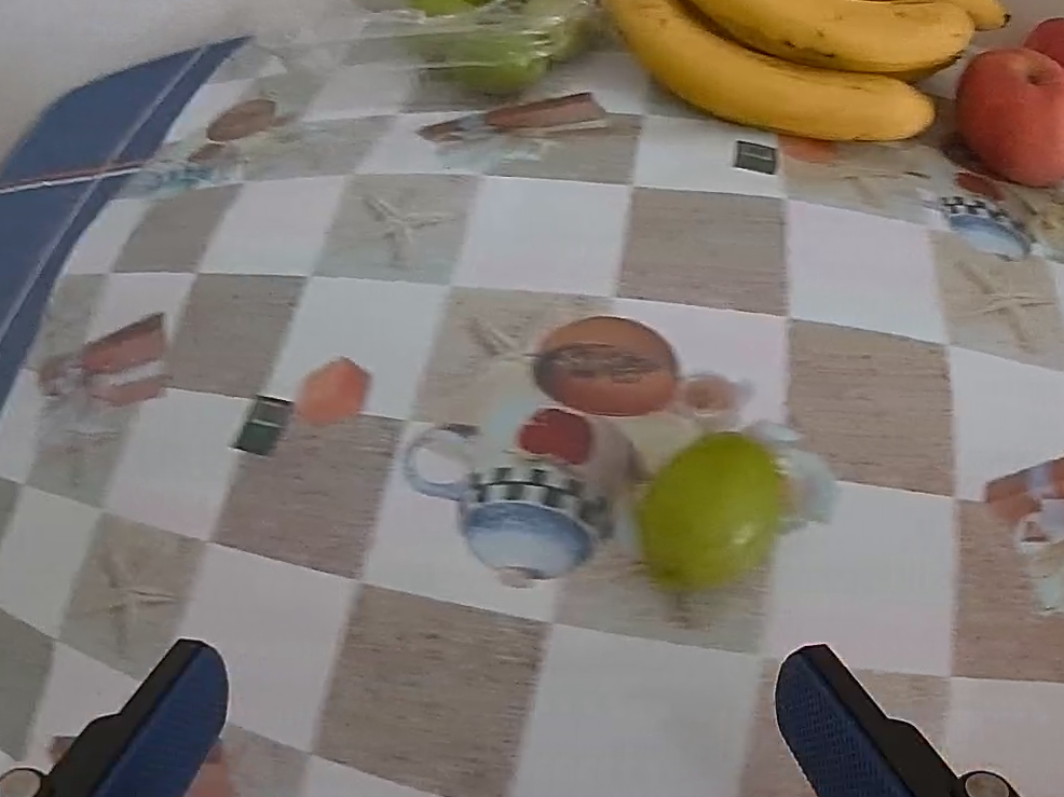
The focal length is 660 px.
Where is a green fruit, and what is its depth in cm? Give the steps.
Location: (709, 511)
Edge pixels: (701, 438), (722, 584)
Apparent size = sqrt((722 - 701)**2 + (584 - 438)**2) = 148 px
True size ~ 4.2 cm
Distance = focal length * true size / apparent size = 660 * 4.2 / 148 = 18.7 cm
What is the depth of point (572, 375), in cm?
23.5
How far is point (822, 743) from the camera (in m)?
0.090
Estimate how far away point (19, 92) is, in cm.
49.7
